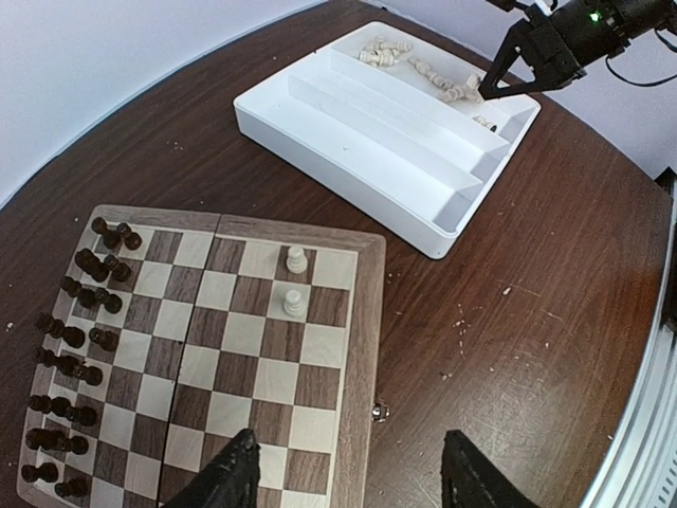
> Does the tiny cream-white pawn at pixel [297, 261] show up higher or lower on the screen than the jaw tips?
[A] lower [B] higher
[B]
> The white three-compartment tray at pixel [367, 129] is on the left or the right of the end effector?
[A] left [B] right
[B]
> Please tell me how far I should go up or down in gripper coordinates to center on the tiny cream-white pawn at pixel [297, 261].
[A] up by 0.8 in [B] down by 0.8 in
[B]
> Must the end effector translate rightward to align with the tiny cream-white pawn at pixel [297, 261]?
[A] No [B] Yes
[A]
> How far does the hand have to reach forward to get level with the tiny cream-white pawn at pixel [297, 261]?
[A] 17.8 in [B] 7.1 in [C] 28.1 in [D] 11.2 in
[B]
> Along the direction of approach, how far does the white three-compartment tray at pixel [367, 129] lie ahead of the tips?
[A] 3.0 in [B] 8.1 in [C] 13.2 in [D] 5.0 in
[C]
